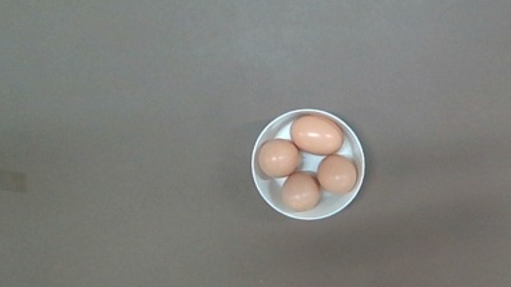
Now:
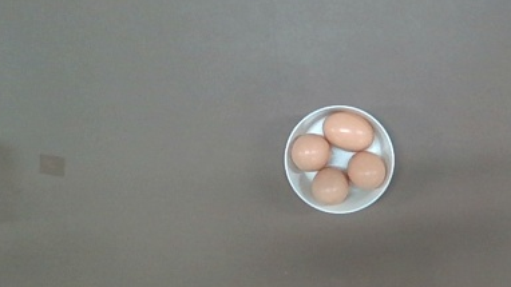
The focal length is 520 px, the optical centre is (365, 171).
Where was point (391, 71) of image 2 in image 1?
[359, 71]
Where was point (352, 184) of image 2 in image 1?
[323, 189]
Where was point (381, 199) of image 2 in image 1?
[354, 203]
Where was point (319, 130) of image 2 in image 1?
[286, 135]
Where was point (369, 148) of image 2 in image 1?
[340, 151]
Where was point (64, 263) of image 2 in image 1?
[32, 281]
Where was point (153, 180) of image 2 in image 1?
[119, 193]
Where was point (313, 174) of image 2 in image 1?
[283, 180]
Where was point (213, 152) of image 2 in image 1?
[179, 161]
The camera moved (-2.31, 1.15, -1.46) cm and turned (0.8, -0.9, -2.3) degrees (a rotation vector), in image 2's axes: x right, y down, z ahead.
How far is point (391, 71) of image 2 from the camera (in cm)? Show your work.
In image 1: (359, 71)
Lens distortion: small
Corrected for the turn = (359, 71) rotated by (-0.8, 0.9, 2.3) degrees = (371, 79)
Shift in x = 371 − 391 = -20 px
Pixels from centre = 371 − 365 = 6 px
Depth = (focal length × move right − pixels from centre × move ahead) ÷ shift = (520 × (-2.31) − 6 × (-1.46)) ÷ (-20) = (-1201.2 − (-8.76)) ÷ (-20) = -1192.44 ÷ (-20) = 59.6 cm
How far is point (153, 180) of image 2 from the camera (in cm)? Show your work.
In image 1: (119, 193)
Lens distortion: small
Corrected for the turn = (119, 193) rotated by (-0.8, 0.9, 2.3) degrees = (128, 190)
Shift in x = 128 − 153 = -25 px
Pixels from centre = 128 − 365 = -237 px
Depth = (focal length × move right − pixels from centre × move ahead) ÷ shift = (520 × (-2.31) − (-237) × (-1.46)) ÷ (-25) = (-1201.2 − 346.02) ÷ (-25) = -1547.22 ÷ (-25) = 61.9 cm
